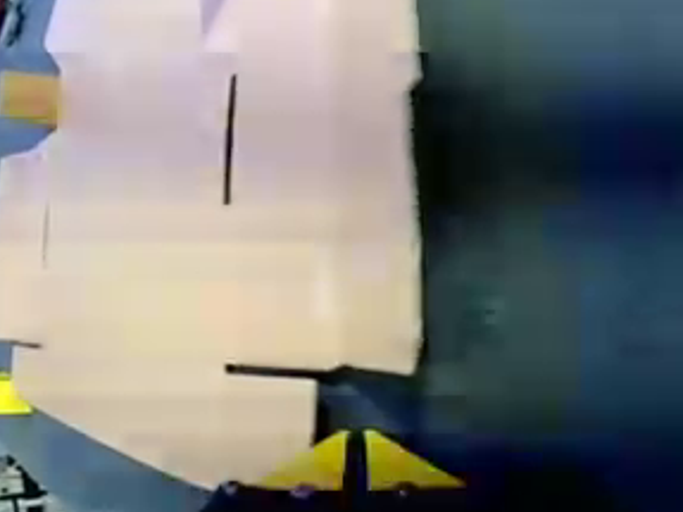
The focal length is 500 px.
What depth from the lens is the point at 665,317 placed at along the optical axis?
72mm

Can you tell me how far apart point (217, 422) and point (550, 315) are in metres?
0.099

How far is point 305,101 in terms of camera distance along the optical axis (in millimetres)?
127

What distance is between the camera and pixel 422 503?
0.074 metres

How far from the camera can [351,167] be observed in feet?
0.377

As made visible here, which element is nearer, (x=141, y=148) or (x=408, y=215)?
(x=408, y=215)

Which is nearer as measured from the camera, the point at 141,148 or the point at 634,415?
the point at 634,415

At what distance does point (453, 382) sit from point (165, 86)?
15.5cm

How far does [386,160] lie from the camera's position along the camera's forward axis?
0.108 metres

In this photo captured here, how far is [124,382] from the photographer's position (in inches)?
7.07

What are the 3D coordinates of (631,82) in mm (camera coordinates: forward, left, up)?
(77, -54, 32)

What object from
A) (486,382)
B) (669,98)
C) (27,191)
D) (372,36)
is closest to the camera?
(669,98)

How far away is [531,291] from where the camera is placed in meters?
0.089

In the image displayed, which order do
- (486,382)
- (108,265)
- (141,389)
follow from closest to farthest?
1. (486,382)
2. (141,389)
3. (108,265)

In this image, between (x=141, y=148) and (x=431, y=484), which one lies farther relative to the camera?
(x=141, y=148)

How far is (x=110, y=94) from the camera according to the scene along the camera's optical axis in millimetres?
218

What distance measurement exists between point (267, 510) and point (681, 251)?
0.081 m

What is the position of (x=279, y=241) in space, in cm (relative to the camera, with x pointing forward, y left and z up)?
(12.8, 1.6, 0.4)

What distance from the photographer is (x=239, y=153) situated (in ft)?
0.471

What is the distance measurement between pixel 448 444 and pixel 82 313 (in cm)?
18.8

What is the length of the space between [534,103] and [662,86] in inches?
1.04

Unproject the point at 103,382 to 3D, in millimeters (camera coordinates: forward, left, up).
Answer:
(194, 103, -55)

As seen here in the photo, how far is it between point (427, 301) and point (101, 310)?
0.157 metres
